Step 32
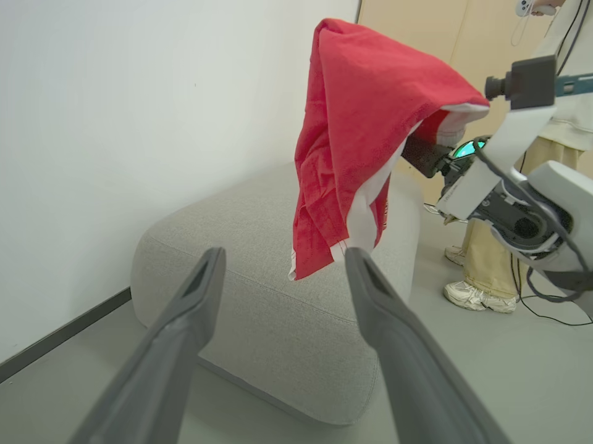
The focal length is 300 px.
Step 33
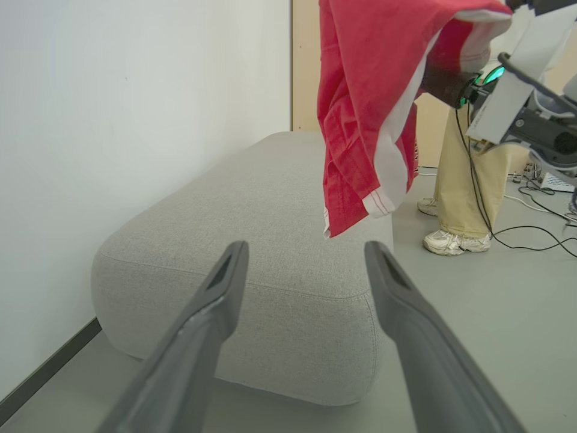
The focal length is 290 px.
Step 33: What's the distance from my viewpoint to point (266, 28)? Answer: 144.7 cm.
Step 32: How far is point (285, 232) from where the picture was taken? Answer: Depth: 64.0 cm.
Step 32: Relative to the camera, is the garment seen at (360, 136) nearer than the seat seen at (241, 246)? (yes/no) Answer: yes
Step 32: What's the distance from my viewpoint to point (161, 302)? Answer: Approximately 60.8 cm.
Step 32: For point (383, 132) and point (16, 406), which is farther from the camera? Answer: Looks like point (16, 406).
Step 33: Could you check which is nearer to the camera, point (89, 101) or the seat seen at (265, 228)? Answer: The seat seen at (265, 228), by the look of it.
